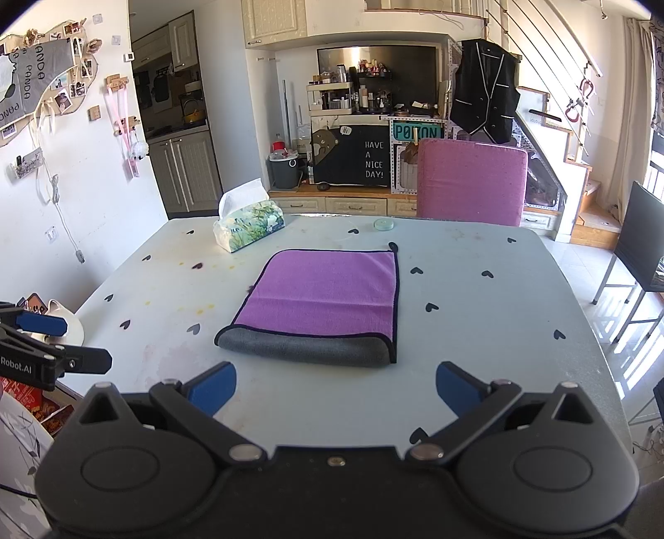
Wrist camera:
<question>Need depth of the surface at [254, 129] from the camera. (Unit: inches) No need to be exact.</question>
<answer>83 in</answer>
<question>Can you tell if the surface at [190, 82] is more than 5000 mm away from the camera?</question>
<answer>No</answer>
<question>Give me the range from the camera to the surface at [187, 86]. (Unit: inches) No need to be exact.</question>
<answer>78 in</answer>
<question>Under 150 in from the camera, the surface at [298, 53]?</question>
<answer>Yes</answer>
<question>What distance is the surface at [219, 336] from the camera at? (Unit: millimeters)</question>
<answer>492 mm</answer>
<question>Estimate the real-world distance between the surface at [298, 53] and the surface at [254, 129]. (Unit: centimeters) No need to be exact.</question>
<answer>81 cm</answer>
